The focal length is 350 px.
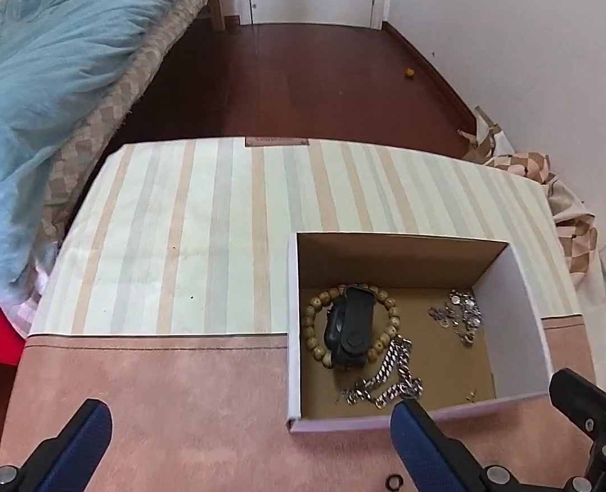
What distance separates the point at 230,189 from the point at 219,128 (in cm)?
91.8

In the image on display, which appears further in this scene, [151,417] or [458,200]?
[458,200]

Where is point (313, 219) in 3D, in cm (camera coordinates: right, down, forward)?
(1.1, -2.5, 32.8)

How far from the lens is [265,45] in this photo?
5.568 feet

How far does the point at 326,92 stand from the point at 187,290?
1.304 m

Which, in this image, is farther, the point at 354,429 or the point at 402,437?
the point at 354,429

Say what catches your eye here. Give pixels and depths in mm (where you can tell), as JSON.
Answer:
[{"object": "table", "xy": [190, 235], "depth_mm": 309}, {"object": "black smart band", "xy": [351, 327]}, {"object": "wooden bead bracelet", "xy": [311, 327]}, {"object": "open white cardboard box", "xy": [522, 307], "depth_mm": 217}, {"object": "silver chain", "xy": [391, 381]}]

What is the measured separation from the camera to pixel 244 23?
6.432ft

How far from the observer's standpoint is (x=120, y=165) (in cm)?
36.9

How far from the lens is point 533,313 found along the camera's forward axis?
20.5cm

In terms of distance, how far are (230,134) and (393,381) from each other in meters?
1.074

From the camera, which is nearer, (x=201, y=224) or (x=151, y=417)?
(x=151, y=417)

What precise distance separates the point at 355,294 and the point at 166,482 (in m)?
0.186

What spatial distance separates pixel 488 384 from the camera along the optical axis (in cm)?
24.1

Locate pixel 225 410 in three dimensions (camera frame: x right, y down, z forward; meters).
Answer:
(-0.053, 0.115, 0.219)

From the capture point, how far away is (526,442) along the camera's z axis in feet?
0.698

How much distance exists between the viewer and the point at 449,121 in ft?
4.360

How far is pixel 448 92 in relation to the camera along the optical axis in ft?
4.592
